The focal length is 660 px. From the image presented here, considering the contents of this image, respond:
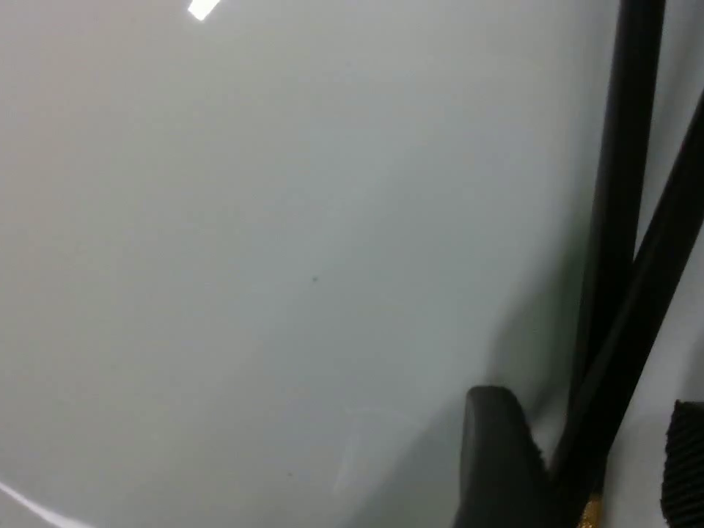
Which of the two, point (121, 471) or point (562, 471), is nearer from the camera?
point (562, 471)

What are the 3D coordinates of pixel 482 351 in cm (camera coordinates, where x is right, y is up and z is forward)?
(2.4, -1.6, 12.1)

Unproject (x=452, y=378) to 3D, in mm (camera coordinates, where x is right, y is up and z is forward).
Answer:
(19, -21, 122)

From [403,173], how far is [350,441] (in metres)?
0.05

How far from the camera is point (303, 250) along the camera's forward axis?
0.381 ft

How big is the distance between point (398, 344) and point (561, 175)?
0.04 metres

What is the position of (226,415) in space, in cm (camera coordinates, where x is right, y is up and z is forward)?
(-2.3, -2.8, 12.4)

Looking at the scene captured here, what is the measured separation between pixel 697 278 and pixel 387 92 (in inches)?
2.51

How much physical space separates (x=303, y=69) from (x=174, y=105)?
22 millimetres

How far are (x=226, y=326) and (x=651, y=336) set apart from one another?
0.232ft

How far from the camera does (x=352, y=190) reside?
0.372ft

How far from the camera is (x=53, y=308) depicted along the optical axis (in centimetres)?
11.8

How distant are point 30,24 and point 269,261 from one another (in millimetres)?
53

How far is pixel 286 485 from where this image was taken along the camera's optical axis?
0.418ft

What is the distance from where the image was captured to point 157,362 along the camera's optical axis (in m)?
0.12

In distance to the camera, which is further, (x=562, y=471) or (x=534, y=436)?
(x=534, y=436)

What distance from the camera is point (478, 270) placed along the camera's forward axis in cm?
11.7

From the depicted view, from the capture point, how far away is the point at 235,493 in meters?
0.13

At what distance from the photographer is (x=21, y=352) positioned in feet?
0.39

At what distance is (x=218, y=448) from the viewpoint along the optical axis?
0.411ft
